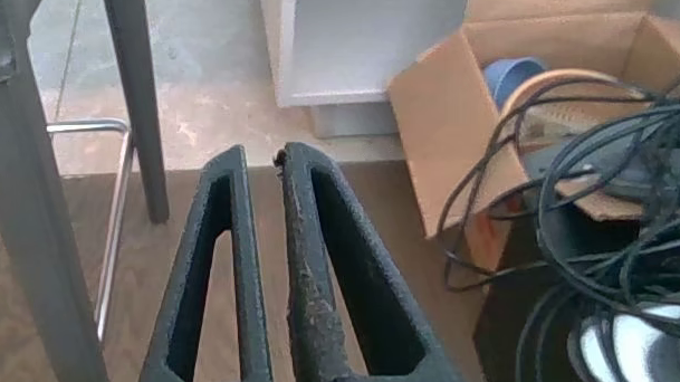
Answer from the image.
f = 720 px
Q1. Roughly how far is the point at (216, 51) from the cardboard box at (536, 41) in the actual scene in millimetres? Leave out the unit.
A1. 554

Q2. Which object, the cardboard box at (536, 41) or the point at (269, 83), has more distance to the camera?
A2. point at (269, 83)

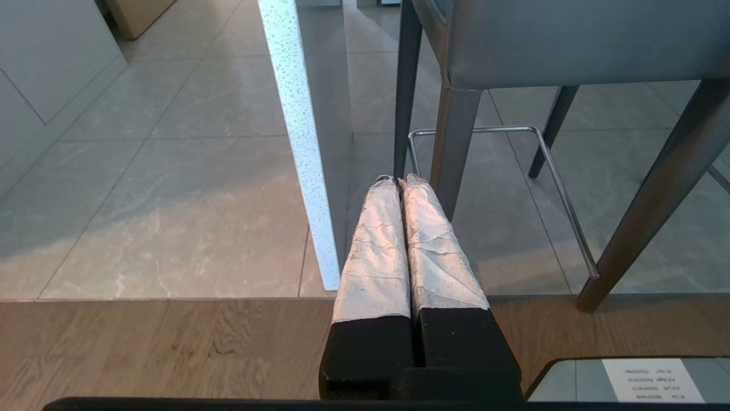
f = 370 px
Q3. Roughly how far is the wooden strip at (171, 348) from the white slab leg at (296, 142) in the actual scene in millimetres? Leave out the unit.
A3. 529

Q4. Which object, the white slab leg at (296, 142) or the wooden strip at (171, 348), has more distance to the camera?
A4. wooden strip

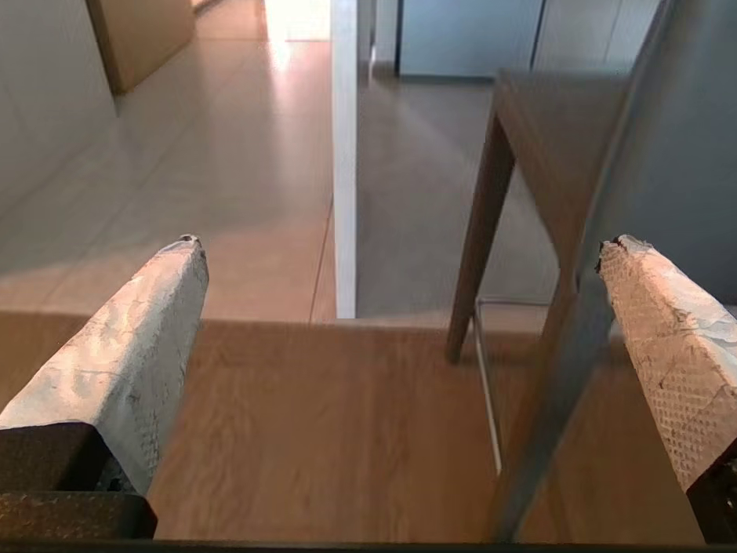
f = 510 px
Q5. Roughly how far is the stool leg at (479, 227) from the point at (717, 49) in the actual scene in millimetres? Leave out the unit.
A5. 568

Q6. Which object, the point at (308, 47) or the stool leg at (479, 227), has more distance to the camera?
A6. point at (308, 47)

